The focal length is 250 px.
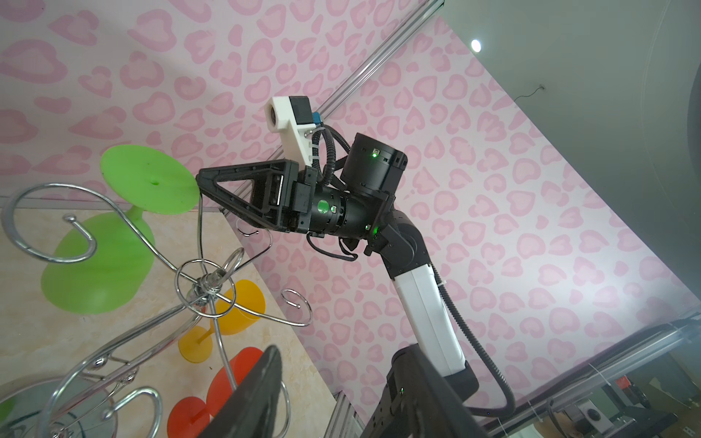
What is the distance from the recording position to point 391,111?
791 mm

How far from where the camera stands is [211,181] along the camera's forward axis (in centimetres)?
23.8

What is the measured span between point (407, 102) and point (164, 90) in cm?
64.0

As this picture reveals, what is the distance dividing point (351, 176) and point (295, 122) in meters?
0.086

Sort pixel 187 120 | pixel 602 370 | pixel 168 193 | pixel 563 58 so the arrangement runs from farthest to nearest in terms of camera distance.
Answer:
pixel 563 58, pixel 602 370, pixel 187 120, pixel 168 193

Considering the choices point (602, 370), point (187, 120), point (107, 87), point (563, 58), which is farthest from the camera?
point (563, 58)

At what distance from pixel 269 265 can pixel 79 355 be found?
21.62 inches

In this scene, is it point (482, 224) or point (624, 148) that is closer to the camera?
point (482, 224)

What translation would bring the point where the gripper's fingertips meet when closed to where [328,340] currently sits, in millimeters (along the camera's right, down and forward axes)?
(-45, 339, 750)

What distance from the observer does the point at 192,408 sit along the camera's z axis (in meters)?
0.443

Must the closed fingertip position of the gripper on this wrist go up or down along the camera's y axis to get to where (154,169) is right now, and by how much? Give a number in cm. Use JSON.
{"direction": "up", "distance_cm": 9.5}

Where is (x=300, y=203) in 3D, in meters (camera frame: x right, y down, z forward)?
(-0.041, -0.014, 0.247)

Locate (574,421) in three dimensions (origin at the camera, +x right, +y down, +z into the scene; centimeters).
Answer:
(61.0, 49.2, 63.8)

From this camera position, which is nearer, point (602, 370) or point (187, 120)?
point (187, 120)

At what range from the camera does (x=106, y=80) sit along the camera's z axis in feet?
1.289

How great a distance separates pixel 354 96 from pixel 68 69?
662 mm

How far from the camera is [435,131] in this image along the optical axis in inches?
30.01

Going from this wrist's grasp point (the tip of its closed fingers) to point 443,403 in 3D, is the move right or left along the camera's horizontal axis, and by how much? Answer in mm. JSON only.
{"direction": "right", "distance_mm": 28}

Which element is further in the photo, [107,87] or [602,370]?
[602,370]

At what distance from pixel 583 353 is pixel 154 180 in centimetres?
100.9

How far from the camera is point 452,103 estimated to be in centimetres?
74.7

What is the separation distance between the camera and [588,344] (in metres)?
0.660

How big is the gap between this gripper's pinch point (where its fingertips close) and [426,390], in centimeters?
3.5

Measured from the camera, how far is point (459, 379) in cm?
34.4

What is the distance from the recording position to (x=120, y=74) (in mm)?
398

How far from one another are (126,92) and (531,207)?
97.4 centimetres

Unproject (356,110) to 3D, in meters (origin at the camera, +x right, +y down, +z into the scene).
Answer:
(0.049, -0.340, 0.816)
